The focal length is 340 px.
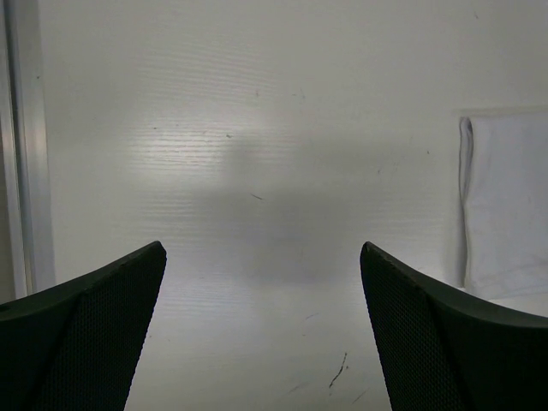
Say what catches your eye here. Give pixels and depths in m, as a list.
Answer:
- clothing (504, 205): 0.322 m

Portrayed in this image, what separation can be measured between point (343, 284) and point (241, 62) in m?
0.220

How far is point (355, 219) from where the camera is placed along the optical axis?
0.312 metres

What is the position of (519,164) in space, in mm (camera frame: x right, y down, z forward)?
(234, -42, 318)

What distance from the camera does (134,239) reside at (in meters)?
0.293

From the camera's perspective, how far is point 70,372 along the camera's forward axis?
8.0 cm

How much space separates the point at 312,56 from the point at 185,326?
267 millimetres

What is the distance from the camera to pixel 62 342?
77mm

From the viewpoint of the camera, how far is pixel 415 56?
0.295 m

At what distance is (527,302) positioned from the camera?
0.344m

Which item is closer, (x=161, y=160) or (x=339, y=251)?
(x=161, y=160)

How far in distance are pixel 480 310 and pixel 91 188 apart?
0.960 feet

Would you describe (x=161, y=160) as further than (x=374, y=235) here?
No

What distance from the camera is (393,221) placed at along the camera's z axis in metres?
0.316

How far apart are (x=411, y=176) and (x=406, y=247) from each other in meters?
0.067

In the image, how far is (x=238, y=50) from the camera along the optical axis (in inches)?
10.98

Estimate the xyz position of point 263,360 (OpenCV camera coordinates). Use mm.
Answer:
(-10, 146, 324)
